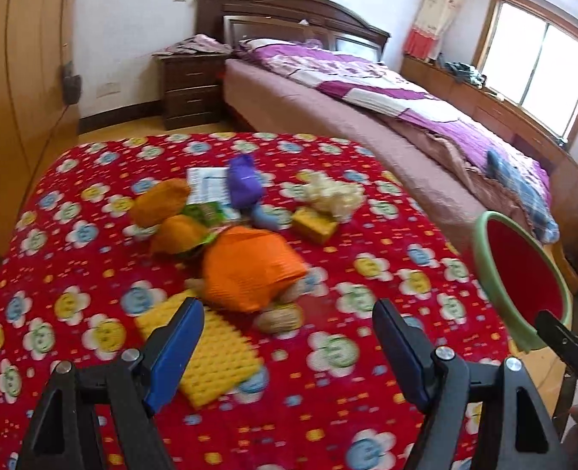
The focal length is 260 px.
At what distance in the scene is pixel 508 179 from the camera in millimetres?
558

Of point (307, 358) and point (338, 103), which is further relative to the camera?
point (338, 103)

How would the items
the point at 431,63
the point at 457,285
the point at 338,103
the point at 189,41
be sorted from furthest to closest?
the point at 431,63 → the point at 189,41 → the point at 338,103 → the point at 457,285

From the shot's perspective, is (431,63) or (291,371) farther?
(431,63)

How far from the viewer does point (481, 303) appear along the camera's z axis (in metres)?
0.237

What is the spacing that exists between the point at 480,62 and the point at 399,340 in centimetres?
375.1

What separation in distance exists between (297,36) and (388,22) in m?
1.377

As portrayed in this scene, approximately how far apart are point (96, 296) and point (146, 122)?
1866 mm

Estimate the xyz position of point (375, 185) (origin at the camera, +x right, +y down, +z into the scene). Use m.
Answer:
(0.130, -0.074, 0.372)

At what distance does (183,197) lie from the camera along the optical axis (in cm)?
21.0

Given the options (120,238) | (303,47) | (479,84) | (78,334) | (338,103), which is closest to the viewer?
(78,334)

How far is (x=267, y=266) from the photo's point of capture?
0.627ft

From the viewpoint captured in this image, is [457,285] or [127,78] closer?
[457,285]

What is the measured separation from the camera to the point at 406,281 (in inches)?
9.79

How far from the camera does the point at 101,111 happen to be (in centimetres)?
139.1

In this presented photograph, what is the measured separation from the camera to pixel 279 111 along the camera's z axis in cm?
111.0

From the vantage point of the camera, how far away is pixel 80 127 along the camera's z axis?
1.349 meters

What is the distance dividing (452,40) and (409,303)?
3.781m

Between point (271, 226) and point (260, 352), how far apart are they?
0.126 metres

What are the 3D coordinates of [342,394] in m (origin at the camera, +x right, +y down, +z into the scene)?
(0.039, 0.117, 0.164)

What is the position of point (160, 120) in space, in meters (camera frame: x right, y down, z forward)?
(-0.937, -0.830, 1.616)

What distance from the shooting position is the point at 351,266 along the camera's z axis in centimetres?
25.2

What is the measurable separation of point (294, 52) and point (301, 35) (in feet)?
1.720
